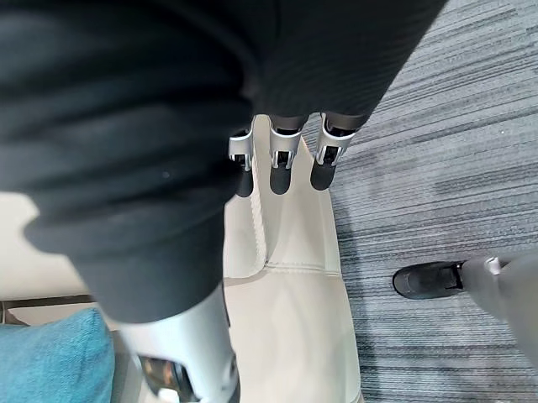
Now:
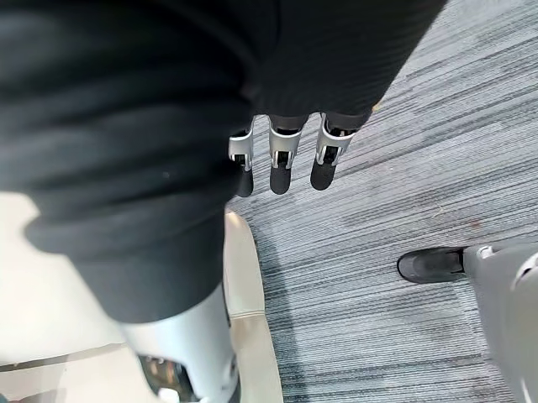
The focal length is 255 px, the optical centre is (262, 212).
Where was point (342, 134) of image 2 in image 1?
on the gripper
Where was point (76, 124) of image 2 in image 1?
on the gripper
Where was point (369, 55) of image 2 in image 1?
on the gripper
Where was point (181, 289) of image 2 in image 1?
on the gripper
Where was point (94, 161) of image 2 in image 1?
on the gripper
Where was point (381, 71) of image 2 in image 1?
on the gripper
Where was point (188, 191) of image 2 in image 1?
on the gripper
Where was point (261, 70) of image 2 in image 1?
on the gripper
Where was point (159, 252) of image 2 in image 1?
on the gripper
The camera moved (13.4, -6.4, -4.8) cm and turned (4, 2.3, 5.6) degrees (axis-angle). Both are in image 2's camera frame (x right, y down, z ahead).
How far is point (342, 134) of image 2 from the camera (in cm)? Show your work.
Same point in image 1: it moves with the camera, so can't triangulate
Depth ≈ 13.2 cm
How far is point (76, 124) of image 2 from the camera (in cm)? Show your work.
Same point in image 1: it moves with the camera, so can't triangulate
Depth ≈ 4.1 cm
